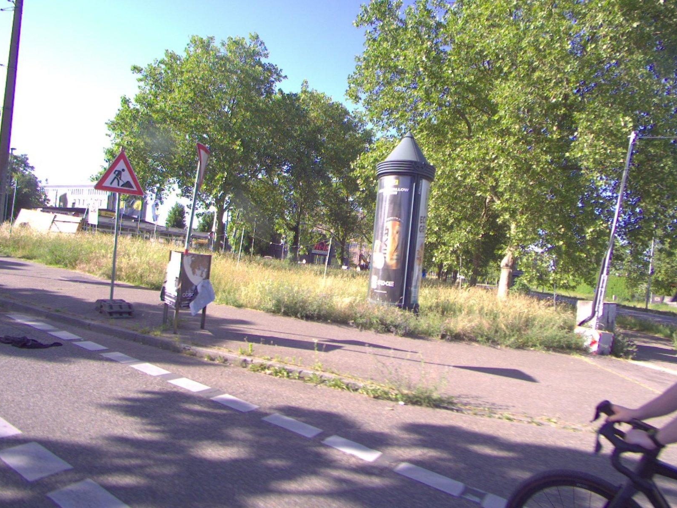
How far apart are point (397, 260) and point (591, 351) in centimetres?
587

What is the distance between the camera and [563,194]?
643 inches

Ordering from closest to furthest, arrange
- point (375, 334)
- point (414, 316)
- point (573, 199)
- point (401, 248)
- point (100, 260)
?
1. point (375, 334)
2. point (414, 316)
3. point (401, 248)
4. point (100, 260)
5. point (573, 199)

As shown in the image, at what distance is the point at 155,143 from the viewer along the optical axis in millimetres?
28173

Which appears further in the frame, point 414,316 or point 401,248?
point 401,248

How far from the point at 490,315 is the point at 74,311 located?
9.85m

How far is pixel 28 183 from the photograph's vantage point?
5019cm

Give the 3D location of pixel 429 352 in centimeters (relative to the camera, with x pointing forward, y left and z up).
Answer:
(826, -181, -189)

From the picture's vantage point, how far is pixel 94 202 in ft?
99.7

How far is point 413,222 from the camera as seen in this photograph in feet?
38.0

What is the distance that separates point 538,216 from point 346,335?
12.1m

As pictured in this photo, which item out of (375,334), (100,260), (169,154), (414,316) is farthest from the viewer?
(169,154)

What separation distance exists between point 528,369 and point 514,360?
2.66ft

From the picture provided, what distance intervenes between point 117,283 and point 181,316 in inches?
180

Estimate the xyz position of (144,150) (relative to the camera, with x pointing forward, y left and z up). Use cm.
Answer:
(2781, 1273, 655)

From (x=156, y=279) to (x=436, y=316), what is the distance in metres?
7.54

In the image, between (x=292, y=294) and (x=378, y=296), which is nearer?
(x=292, y=294)

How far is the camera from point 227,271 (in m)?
12.3

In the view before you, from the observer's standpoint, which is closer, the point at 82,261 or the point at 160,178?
the point at 82,261

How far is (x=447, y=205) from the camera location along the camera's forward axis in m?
20.0

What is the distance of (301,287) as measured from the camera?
425 inches

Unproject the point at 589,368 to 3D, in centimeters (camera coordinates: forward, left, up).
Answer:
(922, -562, -245)

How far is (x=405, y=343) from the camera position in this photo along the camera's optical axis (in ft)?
29.3
